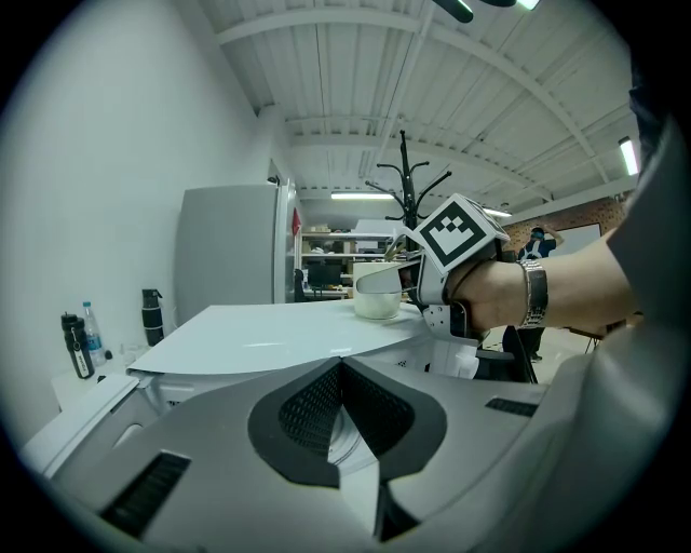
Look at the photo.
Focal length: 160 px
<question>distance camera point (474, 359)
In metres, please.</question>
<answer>Maybe 0.196 metres.</answer>
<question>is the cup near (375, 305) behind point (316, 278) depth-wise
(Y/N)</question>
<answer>N</answer>
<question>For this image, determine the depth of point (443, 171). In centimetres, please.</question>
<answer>Maybe 243.6 centimetres.</answer>
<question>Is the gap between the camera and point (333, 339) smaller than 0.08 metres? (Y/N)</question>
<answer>N</answer>
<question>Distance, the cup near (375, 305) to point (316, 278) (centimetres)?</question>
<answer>Around 285.2 centimetres, point to point.</answer>
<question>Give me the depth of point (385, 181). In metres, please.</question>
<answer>About 3.041 metres from the camera.</answer>
